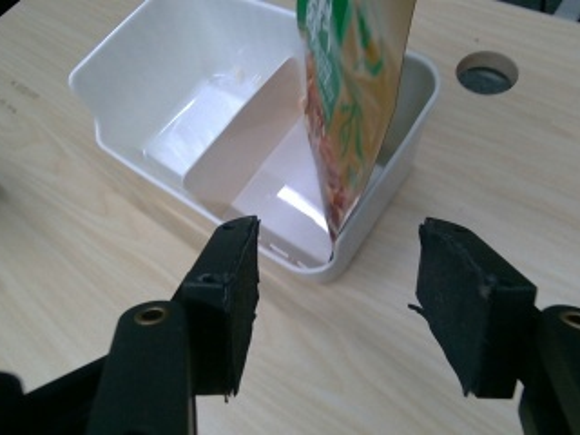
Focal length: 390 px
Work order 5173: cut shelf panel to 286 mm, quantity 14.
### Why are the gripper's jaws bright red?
They aren't red; the gripper's jaws are black.

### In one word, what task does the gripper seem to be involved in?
Picking

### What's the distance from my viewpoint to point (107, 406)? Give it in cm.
5.0 centimeters

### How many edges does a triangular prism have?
Nine edges

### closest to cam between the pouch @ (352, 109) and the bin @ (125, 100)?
the pouch

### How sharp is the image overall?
Slightly soft and grainy

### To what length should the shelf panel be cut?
The shelf panel should be cut to 286 mm.

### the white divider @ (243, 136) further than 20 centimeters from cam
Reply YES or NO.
YES

